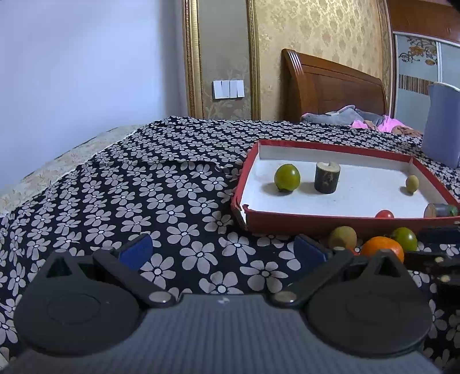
### Which of these two is further from the camera: the green fruit at x=286, y=175, the yellowish fruit at x=344, y=235?
I think the green fruit.

### Please work out how wide the green fruit at x=286, y=175 is.
I'd estimate 34 mm.

